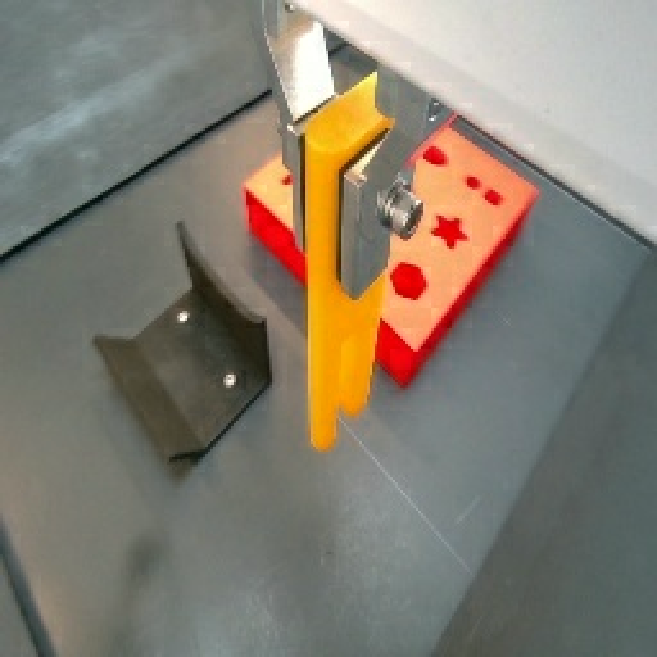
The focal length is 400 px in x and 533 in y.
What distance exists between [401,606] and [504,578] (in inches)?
2.99

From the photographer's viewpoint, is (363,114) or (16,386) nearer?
(363,114)

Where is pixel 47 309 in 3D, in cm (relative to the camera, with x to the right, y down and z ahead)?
(-28.3, -1.5, 41.1)

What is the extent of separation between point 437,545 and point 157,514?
22.7 centimetres

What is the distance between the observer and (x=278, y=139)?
0.55 meters

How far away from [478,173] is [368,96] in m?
0.37

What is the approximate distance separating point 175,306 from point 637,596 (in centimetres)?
39.9

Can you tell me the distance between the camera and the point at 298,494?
1.096 feet

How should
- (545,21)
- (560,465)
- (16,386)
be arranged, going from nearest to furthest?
(545,21), (560,465), (16,386)

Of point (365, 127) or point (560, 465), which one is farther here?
point (560, 465)

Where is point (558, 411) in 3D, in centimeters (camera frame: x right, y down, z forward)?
(22.4, 5.9, 37.5)

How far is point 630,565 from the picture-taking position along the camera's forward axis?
0.810 feet

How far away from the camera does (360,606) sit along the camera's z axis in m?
0.30

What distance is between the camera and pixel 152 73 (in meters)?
0.51

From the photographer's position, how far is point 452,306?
1.221ft

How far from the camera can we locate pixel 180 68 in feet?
1.73

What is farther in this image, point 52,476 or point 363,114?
point 52,476

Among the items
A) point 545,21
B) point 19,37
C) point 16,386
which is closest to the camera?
point 545,21

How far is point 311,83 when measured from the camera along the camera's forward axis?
0.12 m

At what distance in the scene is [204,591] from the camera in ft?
0.98

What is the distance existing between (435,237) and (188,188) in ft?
0.99

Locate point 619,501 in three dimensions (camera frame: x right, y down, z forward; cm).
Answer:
(21.0, 9.1, 27.9)

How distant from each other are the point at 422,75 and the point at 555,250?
468 mm
